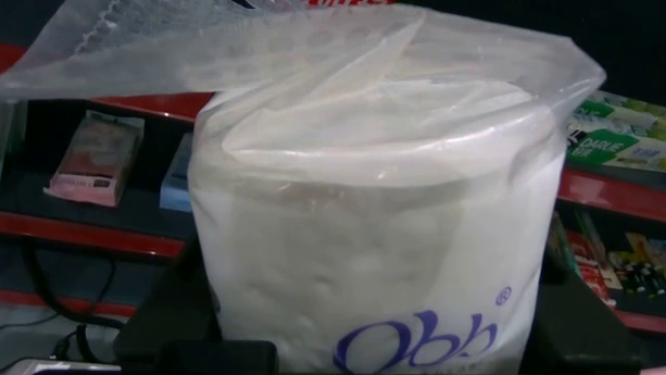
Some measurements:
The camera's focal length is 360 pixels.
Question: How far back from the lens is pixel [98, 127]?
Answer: About 73.5 centimetres.

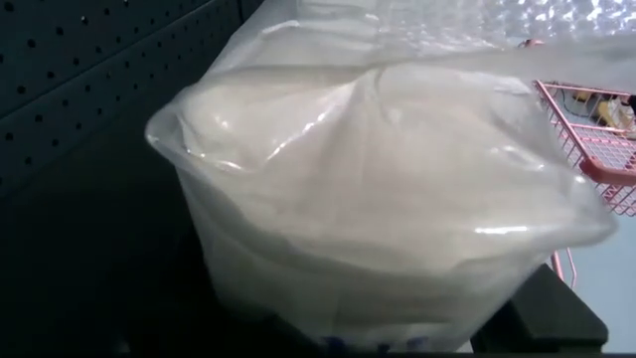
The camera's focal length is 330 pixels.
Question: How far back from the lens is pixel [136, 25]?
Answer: About 34.8 centimetres.

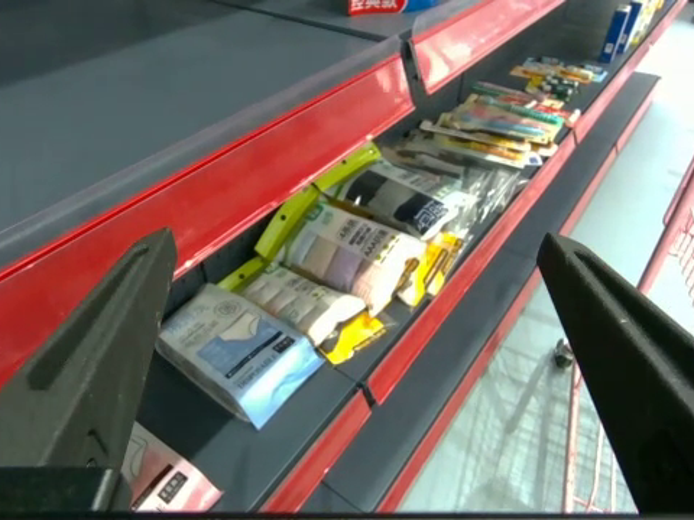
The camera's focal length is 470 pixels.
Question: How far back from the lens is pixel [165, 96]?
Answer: About 26.1 centimetres.

